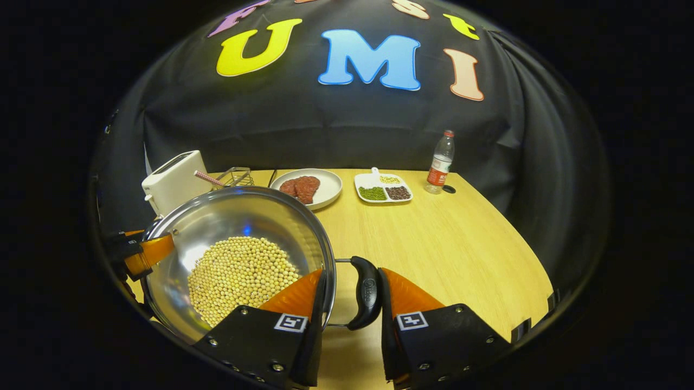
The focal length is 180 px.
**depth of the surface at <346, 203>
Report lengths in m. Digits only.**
0.463

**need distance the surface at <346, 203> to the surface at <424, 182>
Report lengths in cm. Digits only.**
31.4

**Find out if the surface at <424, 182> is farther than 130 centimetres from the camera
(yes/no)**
No.

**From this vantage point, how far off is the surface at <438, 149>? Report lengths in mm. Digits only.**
451

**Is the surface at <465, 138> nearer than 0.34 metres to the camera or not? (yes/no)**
No.

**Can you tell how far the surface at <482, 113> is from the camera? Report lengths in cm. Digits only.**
47.0

